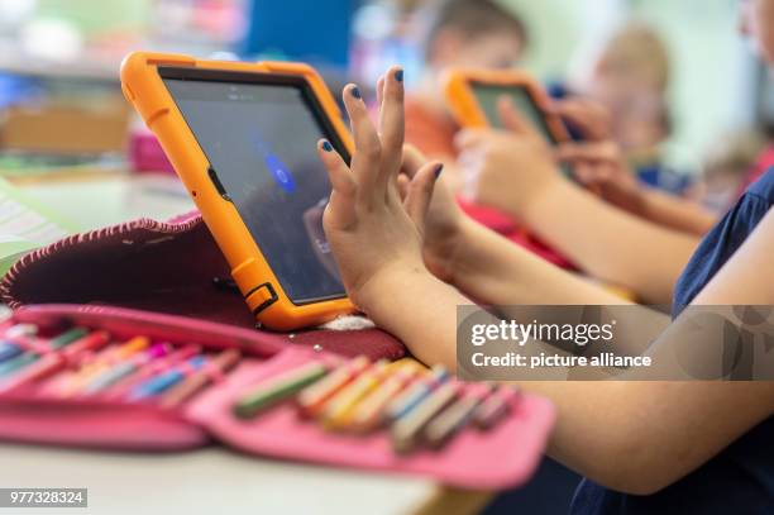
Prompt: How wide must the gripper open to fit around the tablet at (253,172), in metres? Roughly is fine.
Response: Best guess: 0.15 metres.

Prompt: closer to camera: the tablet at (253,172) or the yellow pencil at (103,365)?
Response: That's the yellow pencil.

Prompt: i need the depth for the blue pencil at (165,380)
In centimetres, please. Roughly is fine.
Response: 101 centimetres from the camera.

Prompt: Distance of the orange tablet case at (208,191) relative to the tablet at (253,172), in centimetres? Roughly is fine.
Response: Estimated: 8 centimetres.

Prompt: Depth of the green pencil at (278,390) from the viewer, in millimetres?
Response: It's roughly 1001 millimetres from the lens.

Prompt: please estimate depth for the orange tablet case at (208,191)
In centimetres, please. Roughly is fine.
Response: Depth: 129 centimetres.

